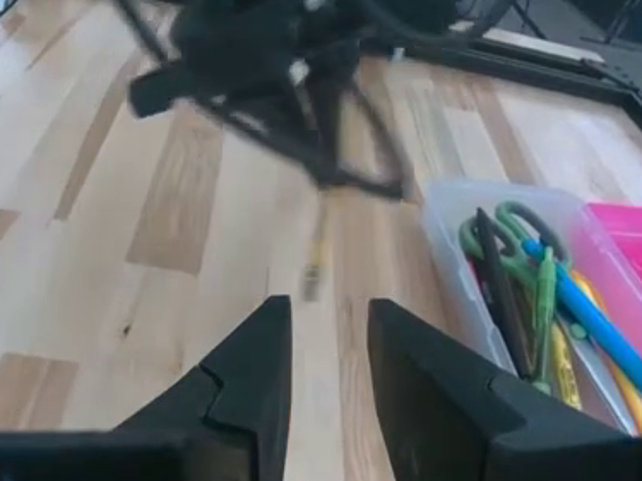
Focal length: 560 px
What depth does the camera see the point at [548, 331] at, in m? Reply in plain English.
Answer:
Looking through the camera, the point at [548, 331] is about 0.356 m away.
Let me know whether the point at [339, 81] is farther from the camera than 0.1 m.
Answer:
yes
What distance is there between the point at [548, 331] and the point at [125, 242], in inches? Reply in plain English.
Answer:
Measured in 3D, the distance from the point at [548, 331] to the point at [125, 242] is 10.6 in.
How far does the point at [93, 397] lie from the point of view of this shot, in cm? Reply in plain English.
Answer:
The camera is separated from the point at [93, 397] by 27.0 cm.
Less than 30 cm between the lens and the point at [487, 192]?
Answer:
no
